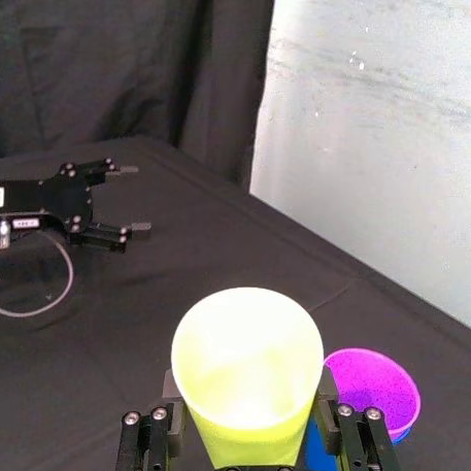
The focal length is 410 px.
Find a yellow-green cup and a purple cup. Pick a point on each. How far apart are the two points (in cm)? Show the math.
Yellow-green cup: at (246, 356), depth ≈ 18.6 cm
Purple cup: at (370, 380), depth ≈ 29.8 cm
Offset across the image ≈ 10.8 cm
Depth offset = 29.8 - 18.6 = 11.2 cm
Distance = sqrt(offset across the image^2 + depth offset^2) = sqrt(10.8^2 + 11.2^2) = 15.6 cm
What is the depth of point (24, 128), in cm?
77.1
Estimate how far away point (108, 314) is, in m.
0.428
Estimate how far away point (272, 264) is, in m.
0.520
